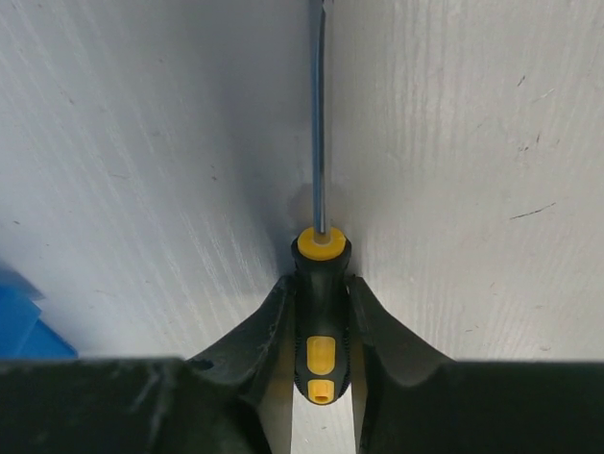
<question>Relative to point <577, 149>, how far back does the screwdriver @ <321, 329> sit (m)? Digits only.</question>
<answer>0.024</answer>
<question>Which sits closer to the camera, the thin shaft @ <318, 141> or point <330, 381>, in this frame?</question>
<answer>thin shaft @ <318, 141></answer>
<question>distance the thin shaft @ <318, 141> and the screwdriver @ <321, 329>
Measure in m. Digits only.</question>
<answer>0.062</answer>
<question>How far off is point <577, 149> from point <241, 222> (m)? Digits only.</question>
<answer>0.101</answer>
